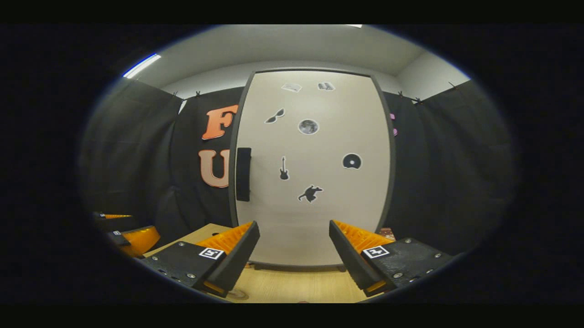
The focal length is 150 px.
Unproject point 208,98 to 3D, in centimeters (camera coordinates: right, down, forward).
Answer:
(-63.2, -59.5, 84.4)

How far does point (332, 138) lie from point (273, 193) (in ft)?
0.67

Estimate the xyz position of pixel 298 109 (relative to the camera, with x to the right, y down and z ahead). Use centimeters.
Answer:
(1.4, -16.9, 34.3)

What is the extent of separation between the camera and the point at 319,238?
330 millimetres

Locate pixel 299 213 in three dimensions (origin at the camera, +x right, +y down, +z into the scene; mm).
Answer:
(16, 125, 335)

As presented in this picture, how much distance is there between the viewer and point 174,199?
76.7 centimetres

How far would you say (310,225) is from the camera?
1.090 ft

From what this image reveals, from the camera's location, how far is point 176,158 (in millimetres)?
782

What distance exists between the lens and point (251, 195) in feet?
1.14

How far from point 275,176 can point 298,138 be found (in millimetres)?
115

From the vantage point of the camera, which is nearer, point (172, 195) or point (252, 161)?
point (252, 161)

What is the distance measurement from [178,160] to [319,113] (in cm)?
98.3

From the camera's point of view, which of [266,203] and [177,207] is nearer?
[266,203]

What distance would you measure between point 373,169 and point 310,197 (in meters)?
0.17

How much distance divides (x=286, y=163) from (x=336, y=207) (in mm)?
169

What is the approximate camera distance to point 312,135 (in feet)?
1.10

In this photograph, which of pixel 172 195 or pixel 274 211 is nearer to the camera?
pixel 274 211

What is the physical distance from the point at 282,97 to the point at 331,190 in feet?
0.99

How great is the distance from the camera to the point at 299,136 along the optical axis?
0.34 metres

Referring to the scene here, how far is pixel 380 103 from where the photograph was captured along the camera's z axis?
321 millimetres

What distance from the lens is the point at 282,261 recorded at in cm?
34.1
